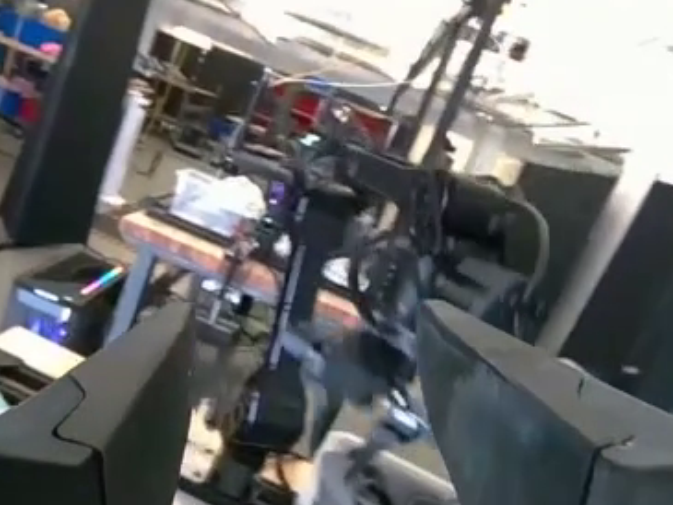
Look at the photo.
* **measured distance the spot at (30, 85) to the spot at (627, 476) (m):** 5.42
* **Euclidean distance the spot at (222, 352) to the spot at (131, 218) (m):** 1.24
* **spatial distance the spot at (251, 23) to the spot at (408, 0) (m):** 1.33
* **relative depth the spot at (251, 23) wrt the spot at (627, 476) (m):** 5.02
